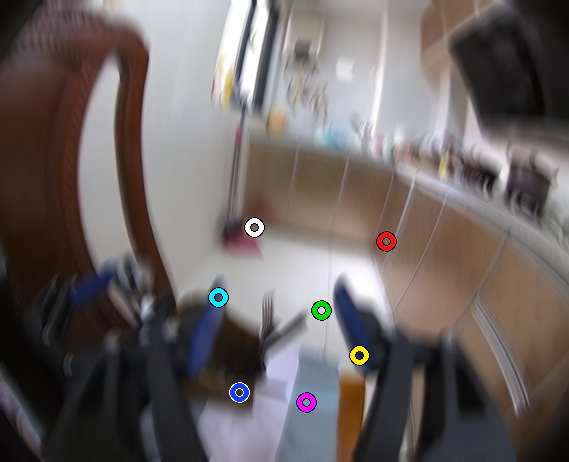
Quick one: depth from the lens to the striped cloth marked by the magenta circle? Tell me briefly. Close to 0.276 m.
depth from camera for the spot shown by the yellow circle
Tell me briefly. That's 0.075 m.
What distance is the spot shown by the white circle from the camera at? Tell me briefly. About 1.837 m from the camera.
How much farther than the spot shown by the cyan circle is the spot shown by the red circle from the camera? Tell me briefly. By about 1.293 m.
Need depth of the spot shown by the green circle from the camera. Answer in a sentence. The spot shown by the green circle sits about 1.078 m away.
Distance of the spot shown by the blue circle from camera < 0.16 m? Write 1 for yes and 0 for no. 0
